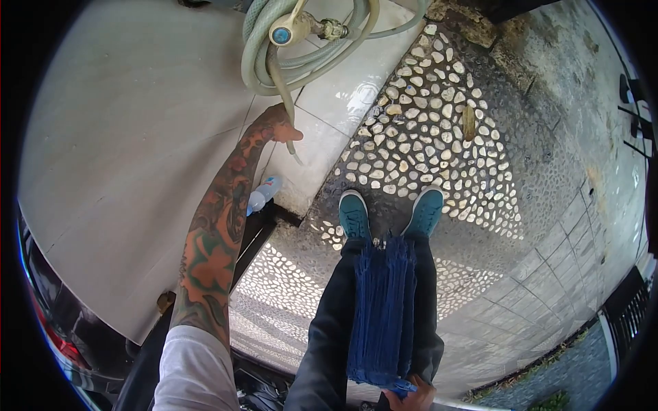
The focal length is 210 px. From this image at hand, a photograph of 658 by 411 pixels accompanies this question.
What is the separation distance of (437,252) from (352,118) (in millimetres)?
623

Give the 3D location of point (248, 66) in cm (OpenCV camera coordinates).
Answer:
(-11.3, -16.9, 19.7)

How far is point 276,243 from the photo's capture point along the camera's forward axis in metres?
0.911

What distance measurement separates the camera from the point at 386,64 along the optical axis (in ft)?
1.750

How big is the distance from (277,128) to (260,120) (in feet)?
0.119

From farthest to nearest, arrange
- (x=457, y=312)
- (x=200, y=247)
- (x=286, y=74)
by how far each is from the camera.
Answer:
1. (x=457, y=312)
2. (x=286, y=74)
3. (x=200, y=247)

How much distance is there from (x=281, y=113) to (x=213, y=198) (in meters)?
0.203

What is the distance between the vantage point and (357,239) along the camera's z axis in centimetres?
71.2

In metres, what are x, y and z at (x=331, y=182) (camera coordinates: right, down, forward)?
(-0.035, -0.079, 0.735)

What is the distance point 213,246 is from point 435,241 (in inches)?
30.29

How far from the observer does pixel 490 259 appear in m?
0.761

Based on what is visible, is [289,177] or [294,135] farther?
[289,177]

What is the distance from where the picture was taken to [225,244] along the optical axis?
242 millimetres

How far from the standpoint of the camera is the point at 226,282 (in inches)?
8.93

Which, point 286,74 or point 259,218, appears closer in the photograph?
point 286,74

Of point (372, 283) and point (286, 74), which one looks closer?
point (286, 74)

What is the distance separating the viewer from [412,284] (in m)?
0.454

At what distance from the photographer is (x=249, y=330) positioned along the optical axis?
5.030ft

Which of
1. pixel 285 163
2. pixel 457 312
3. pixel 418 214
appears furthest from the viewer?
pixel 457 312

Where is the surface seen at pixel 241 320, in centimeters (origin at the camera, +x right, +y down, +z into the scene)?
(-85.6, 98.6, 145.9)

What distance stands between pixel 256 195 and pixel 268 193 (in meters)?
0.060

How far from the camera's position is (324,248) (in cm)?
87.9

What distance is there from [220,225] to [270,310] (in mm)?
1269
